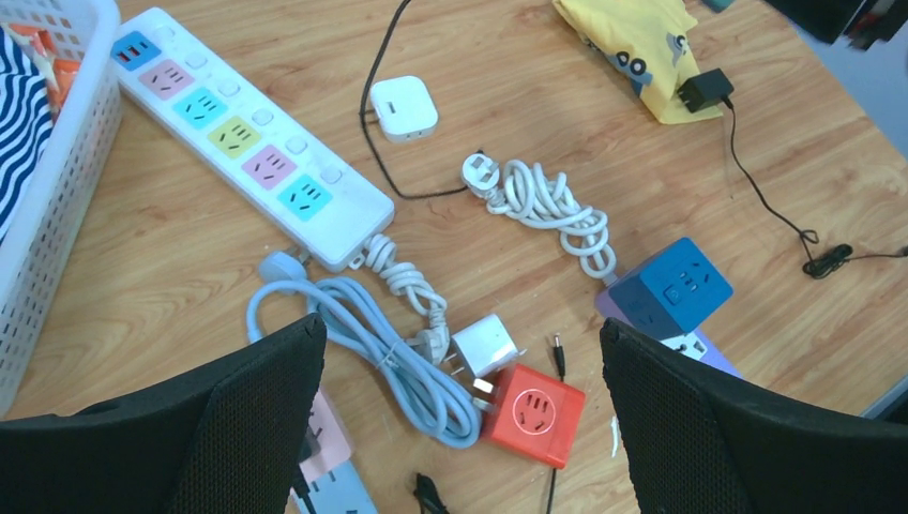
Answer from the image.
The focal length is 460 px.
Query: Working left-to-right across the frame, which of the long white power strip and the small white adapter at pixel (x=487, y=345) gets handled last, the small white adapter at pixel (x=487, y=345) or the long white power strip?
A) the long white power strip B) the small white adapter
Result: B
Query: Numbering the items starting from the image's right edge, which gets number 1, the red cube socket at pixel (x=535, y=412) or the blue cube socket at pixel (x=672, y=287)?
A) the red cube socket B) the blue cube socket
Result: B
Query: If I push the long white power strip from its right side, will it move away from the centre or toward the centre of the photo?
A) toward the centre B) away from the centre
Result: B
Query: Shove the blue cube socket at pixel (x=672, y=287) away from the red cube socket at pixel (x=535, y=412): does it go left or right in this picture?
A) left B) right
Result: B
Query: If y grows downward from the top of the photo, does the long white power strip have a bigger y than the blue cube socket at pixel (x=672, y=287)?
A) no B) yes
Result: A
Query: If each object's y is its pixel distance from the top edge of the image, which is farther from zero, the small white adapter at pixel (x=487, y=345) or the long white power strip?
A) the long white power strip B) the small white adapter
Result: B
